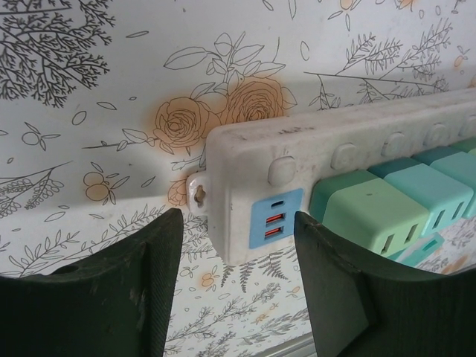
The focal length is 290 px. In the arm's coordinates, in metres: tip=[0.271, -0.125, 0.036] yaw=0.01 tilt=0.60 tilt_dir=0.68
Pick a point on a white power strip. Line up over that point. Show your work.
White power strip: pixel (260, 160)
Going straight down, the gripper lands at: (237, 215)
Error right in the image ~ 0.011 m
Error up in the image ~ 0.030 m
Image right, in the arm's axes = (cos(yaw), sin(yaw)) = (cos(0.01), sin(0.01)) = (1.000, 0.010)
Image up, in the arm's axes = (-sin(yaw), cos(yaw)) = (-0.010, 1.000)
Move = error right * image right + error up * image up = 0.011 * (1.000, 0.010) + 0.030 * (-0.010, 1.000) = (0.011, 0.030) m
Target = tip + move = (0.271, -0.125) + (0.011, 0.030) = (0.282, -0.095) m
Distance to move = sqrt(0.011**2 + 0.030**2) = 0.032 m
Lined up already (within 0.02 m)? 0.032 >= 0.02, so no
